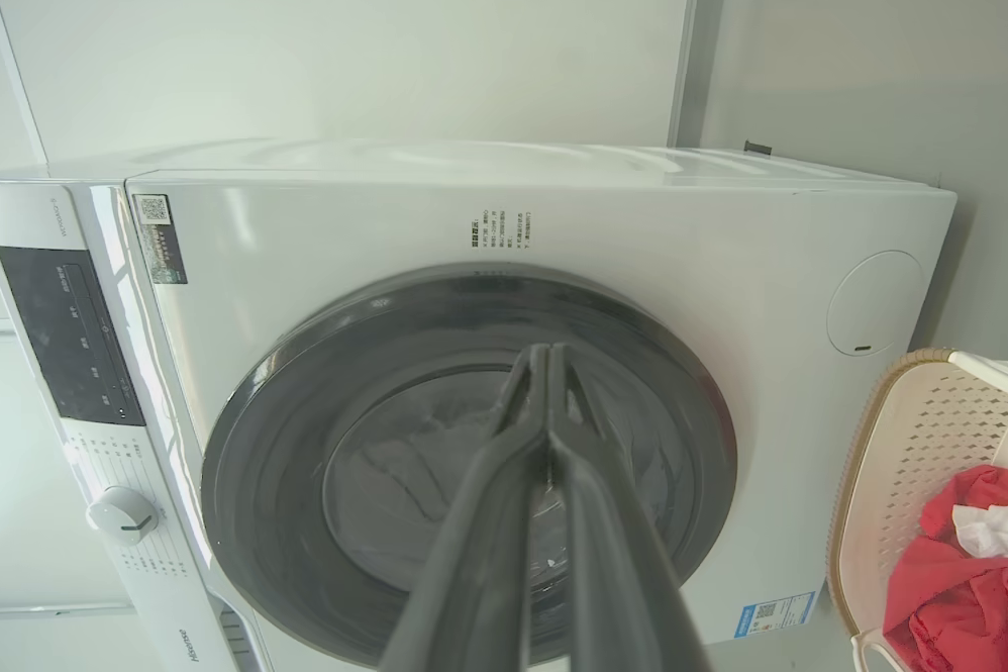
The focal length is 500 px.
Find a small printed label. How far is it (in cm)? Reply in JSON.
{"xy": [775, 614], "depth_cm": 67.4}
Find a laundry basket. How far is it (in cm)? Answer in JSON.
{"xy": [999, 415], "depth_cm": 42.0}
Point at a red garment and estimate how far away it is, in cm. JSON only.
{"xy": [986, 614], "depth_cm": 35.1}
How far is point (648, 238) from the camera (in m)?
0.421
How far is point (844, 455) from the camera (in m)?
0.561
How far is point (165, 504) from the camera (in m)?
0.489
